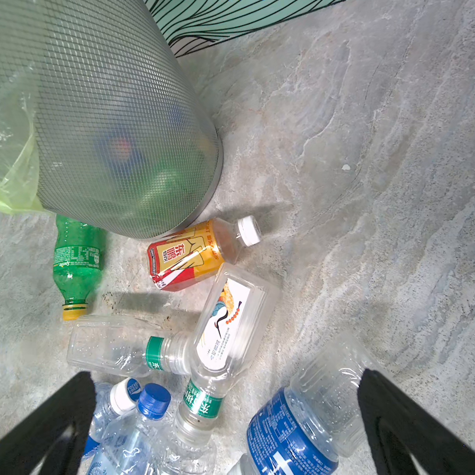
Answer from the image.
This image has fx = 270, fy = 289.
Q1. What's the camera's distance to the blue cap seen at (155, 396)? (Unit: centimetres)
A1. 28.0 centimeters

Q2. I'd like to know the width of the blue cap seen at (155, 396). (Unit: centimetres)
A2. 3.1 centimeters

